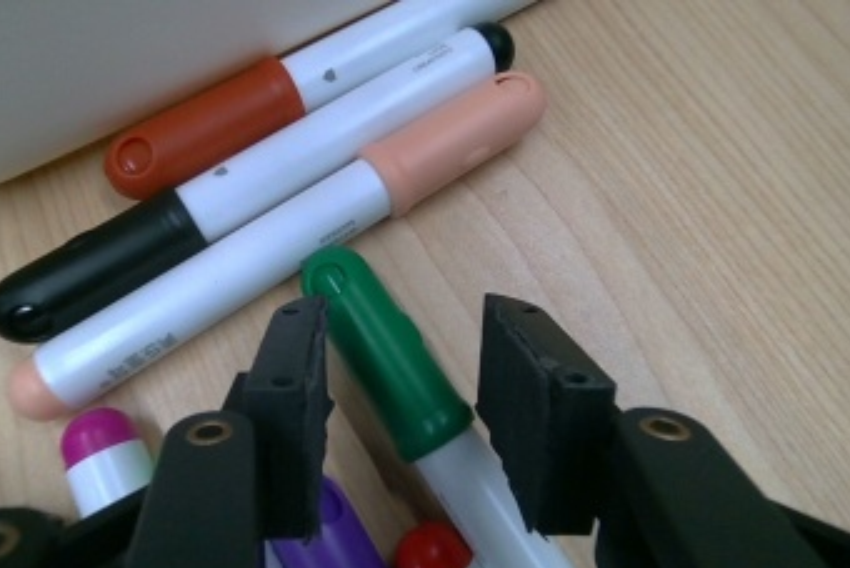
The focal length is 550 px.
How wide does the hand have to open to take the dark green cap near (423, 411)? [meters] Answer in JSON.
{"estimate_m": 0.016}
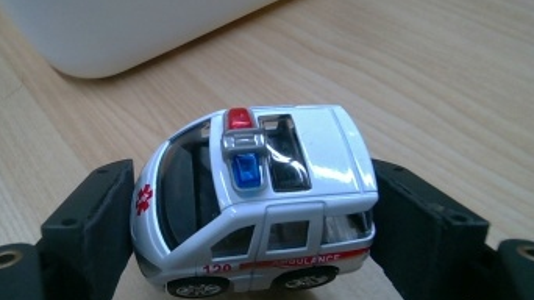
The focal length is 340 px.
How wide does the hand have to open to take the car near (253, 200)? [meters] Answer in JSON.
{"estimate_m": 0.058}
